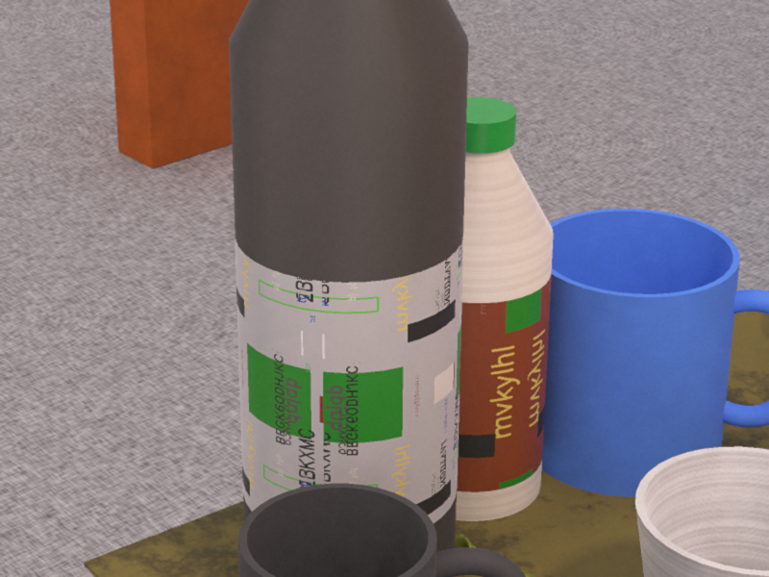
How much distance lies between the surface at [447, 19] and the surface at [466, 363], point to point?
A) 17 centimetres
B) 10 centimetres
A
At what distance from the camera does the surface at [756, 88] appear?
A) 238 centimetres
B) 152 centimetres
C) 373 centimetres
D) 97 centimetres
C
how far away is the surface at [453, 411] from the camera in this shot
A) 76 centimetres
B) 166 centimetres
A
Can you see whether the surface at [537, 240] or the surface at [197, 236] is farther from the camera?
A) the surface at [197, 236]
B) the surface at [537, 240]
A
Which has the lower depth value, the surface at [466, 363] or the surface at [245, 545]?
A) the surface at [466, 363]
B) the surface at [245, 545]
B
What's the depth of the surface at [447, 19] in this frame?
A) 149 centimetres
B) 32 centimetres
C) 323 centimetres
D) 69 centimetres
D
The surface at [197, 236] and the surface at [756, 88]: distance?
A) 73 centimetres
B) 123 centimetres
B
